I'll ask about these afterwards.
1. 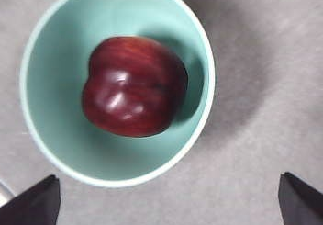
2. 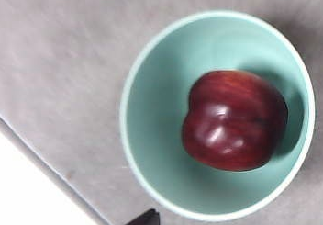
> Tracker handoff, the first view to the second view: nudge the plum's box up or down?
Down.
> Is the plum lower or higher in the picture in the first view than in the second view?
Higher.
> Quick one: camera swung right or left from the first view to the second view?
Left.
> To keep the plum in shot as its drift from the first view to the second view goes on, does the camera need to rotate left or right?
Right.
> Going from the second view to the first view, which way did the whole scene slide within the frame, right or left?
Left.
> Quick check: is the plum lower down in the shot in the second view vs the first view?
Yes.
